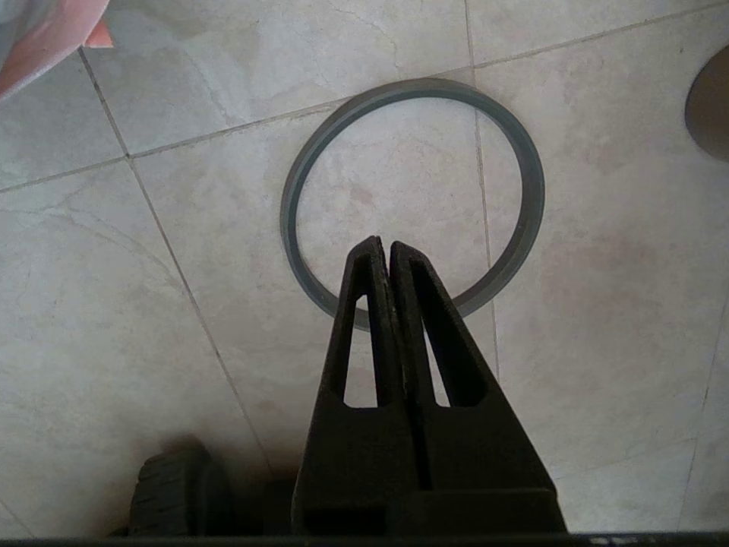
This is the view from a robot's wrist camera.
The photo places point <576, 30> at a depth of 42.8 centimetres.
Of the two, point <623, 266> and point <13, 314>, the one nearest the camera is point <13, 314>.
From where the picture was taken, point <128, 397> is about 52.2 centimetres away.
The z-distance from the camera to point <199, 146> is 41.1 centimetres.
A straight line from point <714, 463> to point <623, 266> would be 48.7 centimetres long.
Point <714, 463> has a depth from the camera of 81.3 centimetres.
distance from point <13, 314> to point <199, 146> is roughly 24.6 centimetres
Measured from the camera, point <691, 277> is 59.8 centimetres away.
